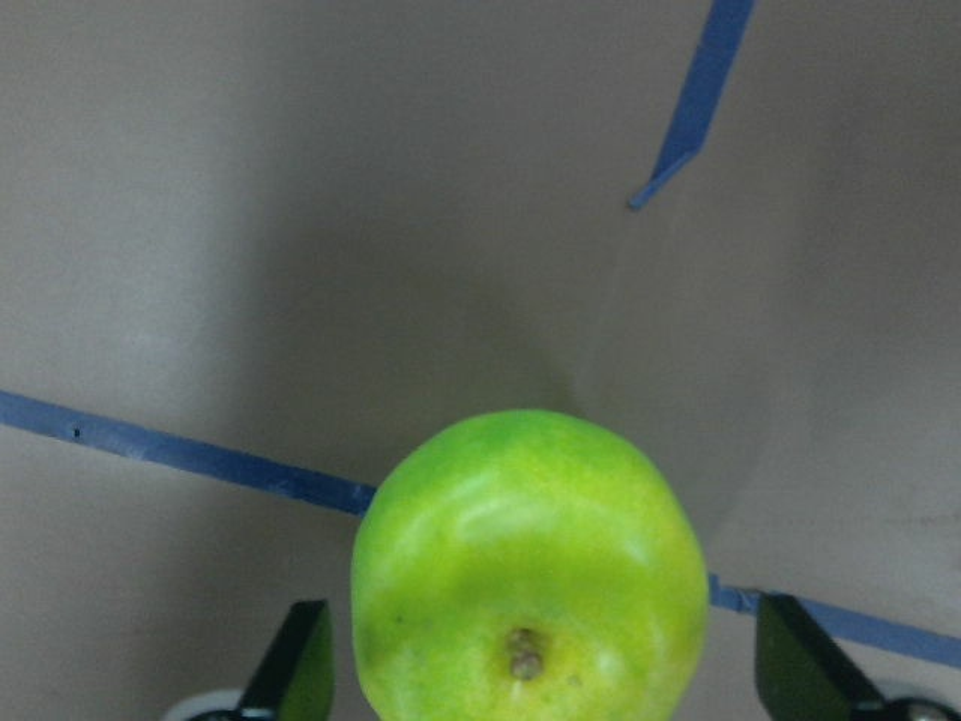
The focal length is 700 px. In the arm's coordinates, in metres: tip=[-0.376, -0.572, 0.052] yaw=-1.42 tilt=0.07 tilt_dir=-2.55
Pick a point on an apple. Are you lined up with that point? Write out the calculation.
Apple: pixel (529, 571)
Spot straight below the gripper: (538, 613)
Error right in the picture ≈ -0.004 m
Error up in the picture ≈ 0.021 m
Picture right, in the arm's axes = (cos(yaw), sin(yaw)) = (cos(-1.42), sin(-1.42)) = (0.150, -0.989)
Picture up, in the arm's axes = (-sin(yaw), cos(yaw)) = (0.989, 0.150)
Move = error right × picture right + error up × picture up = -0.004 × (0.150, -0.989) + 0.021 × (0.989, 0.150) = (0.020, 0.007) m
Goal = tip + move = (-0.376, -0.572) + (0.020, 0.007) = (-0.356, -0.565) m
Length of the move = √(0.020² + 0.007²) = 0.021 m
Lined up (within 0.02 m)? 0.021 ≥ 0.02, so no
